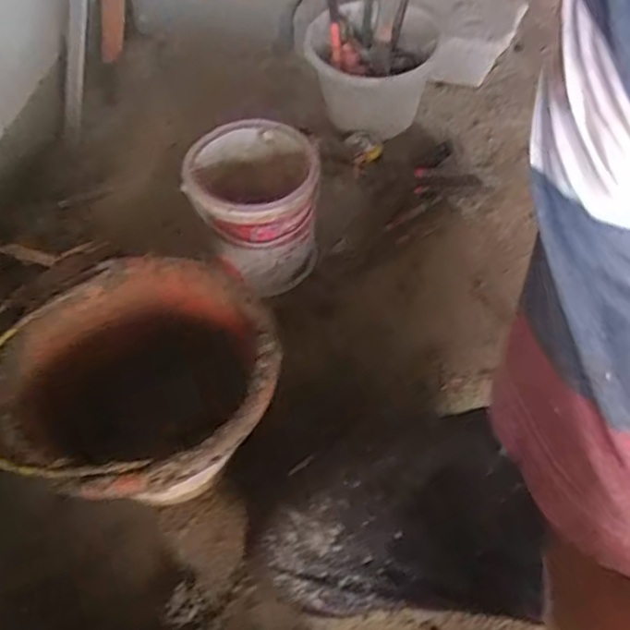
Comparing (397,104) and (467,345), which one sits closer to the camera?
(467,345)

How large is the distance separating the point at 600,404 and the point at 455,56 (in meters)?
0.999

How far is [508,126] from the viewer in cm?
111.6

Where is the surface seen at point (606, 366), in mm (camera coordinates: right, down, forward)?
(105, 18, 224)

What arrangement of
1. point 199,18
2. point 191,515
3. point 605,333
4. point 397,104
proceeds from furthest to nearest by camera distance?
point 199,18, point 397,104, point 191,515, point 605,333

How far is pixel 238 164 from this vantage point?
0.893 m

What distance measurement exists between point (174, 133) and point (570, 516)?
3.463 feet

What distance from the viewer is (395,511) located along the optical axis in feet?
1.787

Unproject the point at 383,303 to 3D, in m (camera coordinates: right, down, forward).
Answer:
(0.101, -0.017, 0.910)

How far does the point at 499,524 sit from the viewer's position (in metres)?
0.501

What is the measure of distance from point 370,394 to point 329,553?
27.5 centimetres

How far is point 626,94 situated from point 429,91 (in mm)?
1033

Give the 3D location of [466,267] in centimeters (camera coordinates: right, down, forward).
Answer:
(23.4, -7.3, 95.5)

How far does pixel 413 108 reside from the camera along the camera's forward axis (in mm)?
1070

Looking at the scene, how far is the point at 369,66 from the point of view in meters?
1.001

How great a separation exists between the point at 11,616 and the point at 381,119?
87.8 centimetres

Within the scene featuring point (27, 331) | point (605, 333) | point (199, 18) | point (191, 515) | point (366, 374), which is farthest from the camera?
point (199, 18)

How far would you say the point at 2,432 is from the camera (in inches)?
23.89

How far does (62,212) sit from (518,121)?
2.643 feet

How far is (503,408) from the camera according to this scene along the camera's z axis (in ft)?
1.001

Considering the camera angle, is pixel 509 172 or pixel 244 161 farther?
pixel 509 172

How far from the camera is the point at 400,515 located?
54.2cm

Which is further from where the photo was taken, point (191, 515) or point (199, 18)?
point (199, 18)
